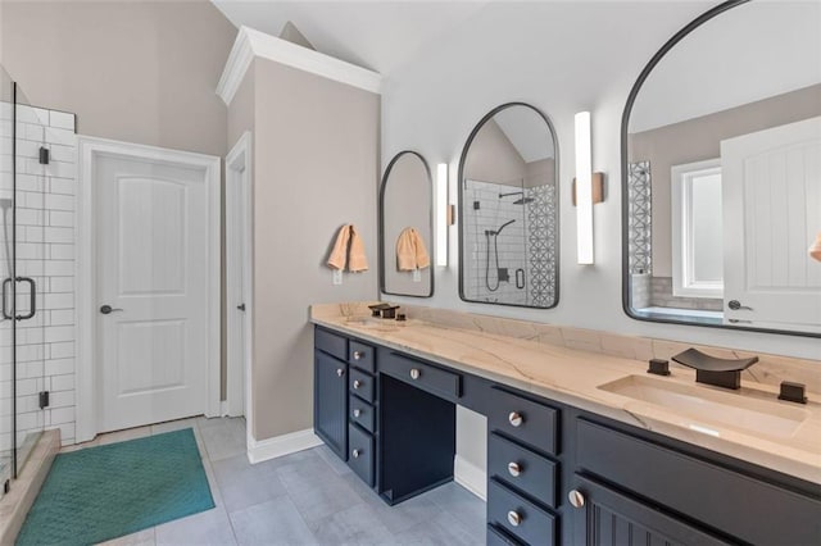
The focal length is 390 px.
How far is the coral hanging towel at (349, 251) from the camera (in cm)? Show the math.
Edge pixels: (350, 223), (350, 272)
Actual size: about 34.9 cm
Size in pixels = 272 - 223 = 49 px
Depth = focal length * actual size / size in pixels = 390 * 34.9 / 49 = 277.8 cm
